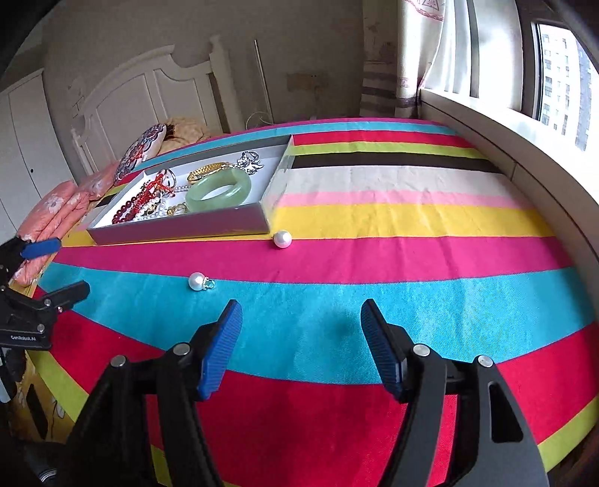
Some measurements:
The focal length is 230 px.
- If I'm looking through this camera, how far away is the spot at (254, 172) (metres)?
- Its depth is about 0.281 m.
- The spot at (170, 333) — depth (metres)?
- I'd estimate 0.138 m.
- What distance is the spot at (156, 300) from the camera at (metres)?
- Looks like 0.161 m.
